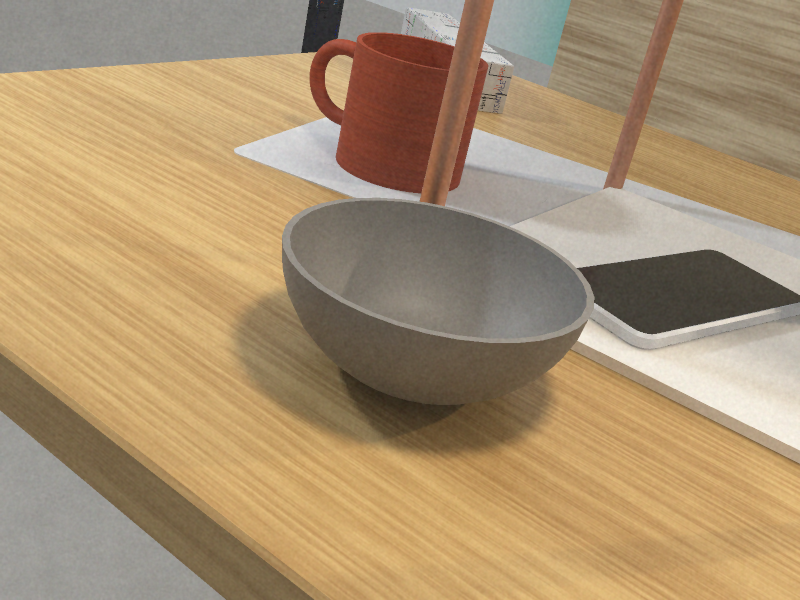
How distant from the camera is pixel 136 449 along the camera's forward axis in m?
0.31

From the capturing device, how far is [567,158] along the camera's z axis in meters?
0.72

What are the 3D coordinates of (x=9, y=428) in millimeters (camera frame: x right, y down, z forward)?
(-698, 230, 1715)

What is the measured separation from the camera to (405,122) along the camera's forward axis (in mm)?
560

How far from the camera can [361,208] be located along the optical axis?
16.52 inches

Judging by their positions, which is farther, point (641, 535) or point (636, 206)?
point (636, 206)

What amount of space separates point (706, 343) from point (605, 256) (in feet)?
0.31

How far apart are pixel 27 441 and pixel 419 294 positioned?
57.07 inches

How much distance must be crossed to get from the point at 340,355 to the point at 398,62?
0.25 metres

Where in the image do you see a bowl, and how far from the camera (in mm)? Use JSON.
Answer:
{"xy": [431, 291], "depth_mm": 432}

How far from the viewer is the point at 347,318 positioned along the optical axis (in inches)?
13.01

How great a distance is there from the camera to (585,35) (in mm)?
1205

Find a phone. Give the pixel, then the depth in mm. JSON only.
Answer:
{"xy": [683, 297], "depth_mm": 484}

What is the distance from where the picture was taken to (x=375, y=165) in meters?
0.57

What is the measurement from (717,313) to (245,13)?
507.7 cm

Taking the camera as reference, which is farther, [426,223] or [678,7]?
[678,7]

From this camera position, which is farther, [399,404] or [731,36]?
[731,36]

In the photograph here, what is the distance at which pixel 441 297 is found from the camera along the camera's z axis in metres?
0.43

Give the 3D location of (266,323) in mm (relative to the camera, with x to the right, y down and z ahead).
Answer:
(-56, 10, 404)
